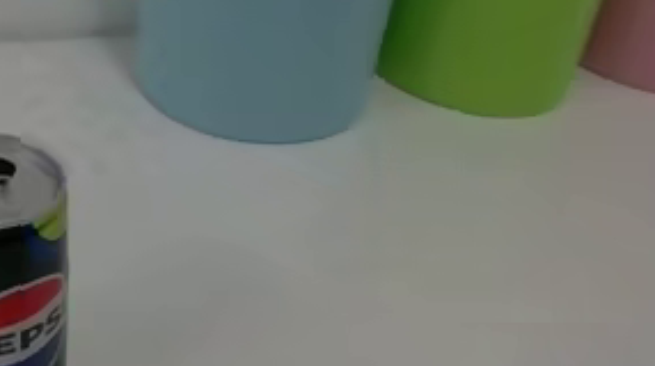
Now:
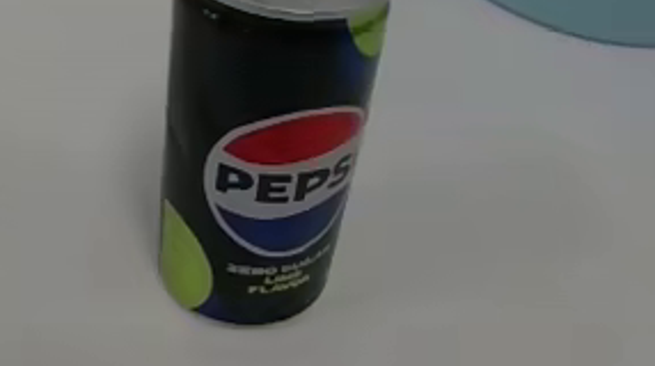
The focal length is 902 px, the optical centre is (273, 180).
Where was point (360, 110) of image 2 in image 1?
[60, 274]
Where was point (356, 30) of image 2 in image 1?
[41, 227]
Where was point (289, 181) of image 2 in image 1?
[14, 337]
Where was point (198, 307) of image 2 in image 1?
out of view
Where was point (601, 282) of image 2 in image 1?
[275, 350]
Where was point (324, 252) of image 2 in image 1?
out of view
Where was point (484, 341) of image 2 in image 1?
out of view
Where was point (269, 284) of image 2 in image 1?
out of view
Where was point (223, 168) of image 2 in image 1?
out of view
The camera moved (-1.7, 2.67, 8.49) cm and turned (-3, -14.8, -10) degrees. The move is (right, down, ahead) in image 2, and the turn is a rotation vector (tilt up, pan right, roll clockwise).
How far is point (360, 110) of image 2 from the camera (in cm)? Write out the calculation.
In image 1: (60, 274)
Lens distortion: small
Corrected for the turn = (60, 274) rotated by (3, 14.8, 10) degrees = (288, 207)
Disparity in y = 207 - 110 = 97 px
Pixels from centre = 207 - 180 = 27 px
Depth = (focal length × move down - pixels from centre × move ahead) / disparity = (902 × 2.67 - 27 × 8.49) / 97 = (2408.34 - 229.23) / 97 = 2179.11 / 97 = 22.5 cm
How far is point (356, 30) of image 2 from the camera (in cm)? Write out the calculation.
In image 1: (41, 227)
Lens distortion: small
Corrected for the turn = (41, 227) rotated by (3, 14.8, 10) degrees = (277, 159)
Disparity in y = 159 - 30 = 129 px
Pixels from centre = 159 - 180 = -21 px
Depth = (focal length × move down - pixels from centre × move ahead) / disparity = (902 × 2.67 - (-21) × 8.49) / 129 = (2408.34 - (-178.29)) / 129 = 2586.63 / 129 = 20.1 cm
